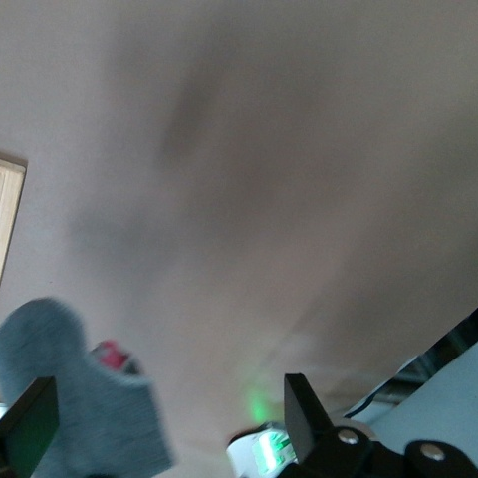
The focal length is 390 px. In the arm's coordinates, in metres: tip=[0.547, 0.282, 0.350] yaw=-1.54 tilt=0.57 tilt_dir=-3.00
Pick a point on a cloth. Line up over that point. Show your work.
Cloth: at (113, 412)
Where the gripper would land: (161, 101)
Error right in the picture ~ -0.033 m
Error up in the picture ~ -0.046 m
Picture right, in the arm's axes = (cos(yaw), sin(yaw)) = (cos(-1.54), sin(-1.54)) = (0.031, -1.000)
Picture up, in the arm's axes = (-sin(yaw), cos(yaw)) = (1.000, 0.031)
Move = error right * picture right + error up * picture up = -0.033 * (0.031, -1.000) + (-0.046) * (1.000, 0.031) = (-0.047, 0.032) m
New position = tip + move = (0.547, 0.282) + (-0.047, 0.032) = (0.500, 0.314) m
Distance to move = sqrt((-0.047)**2 + 0.032**2) = 0.057 m
Already lined up (within 0.02 m)? 0.057 >= 0.02, so no
